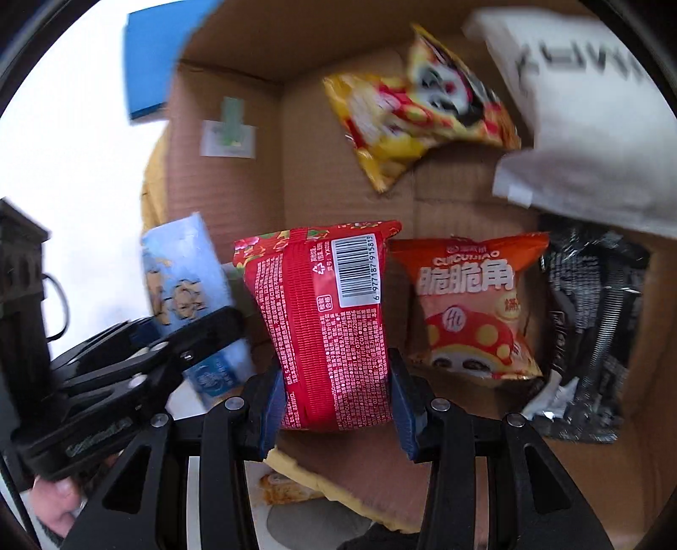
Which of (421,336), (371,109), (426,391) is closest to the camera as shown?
(426,391)

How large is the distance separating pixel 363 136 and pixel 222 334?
125 millimetres

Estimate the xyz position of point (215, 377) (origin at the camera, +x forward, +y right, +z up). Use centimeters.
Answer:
(14.2, -7.4, -5.4)

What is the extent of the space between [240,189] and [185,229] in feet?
0.26

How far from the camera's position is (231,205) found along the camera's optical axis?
18.0cm

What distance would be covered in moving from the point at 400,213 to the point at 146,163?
0.49m

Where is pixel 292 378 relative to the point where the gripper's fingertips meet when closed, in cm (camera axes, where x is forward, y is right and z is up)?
(-2.8, -1.8, 0.0)

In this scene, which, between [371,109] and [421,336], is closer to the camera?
[371,109]

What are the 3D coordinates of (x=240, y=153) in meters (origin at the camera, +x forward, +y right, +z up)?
(0.173, -0.073, 0.104)

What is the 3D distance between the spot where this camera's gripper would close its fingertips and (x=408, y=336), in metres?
0.06

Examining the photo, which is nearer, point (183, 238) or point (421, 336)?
point (183, 238)

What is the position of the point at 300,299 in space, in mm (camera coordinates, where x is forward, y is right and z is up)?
(100, -14, -4)

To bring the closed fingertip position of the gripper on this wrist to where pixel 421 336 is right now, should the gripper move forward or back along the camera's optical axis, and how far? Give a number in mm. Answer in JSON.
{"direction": "forward", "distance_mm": 35}

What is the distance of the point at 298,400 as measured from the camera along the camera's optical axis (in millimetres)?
102

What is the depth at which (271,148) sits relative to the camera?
0.19m

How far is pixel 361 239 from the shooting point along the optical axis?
0.329 feet

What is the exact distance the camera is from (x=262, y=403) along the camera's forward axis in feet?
0.25

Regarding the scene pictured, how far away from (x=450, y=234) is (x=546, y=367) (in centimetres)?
10.0

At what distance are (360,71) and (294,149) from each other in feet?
0.28

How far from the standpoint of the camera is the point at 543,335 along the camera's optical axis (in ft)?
0.37

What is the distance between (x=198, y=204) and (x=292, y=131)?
3.80 inches

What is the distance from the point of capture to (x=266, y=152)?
0.19 m

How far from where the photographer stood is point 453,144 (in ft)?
0.40

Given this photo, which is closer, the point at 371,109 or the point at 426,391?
the point at 426,391

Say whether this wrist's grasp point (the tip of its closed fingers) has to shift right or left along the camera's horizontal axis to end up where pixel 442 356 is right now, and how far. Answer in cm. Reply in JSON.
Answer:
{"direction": "right", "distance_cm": 5.0}

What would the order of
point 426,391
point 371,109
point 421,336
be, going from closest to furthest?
point 426,391 → point 371,109 → point 421,336

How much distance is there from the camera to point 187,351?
0.10 meters
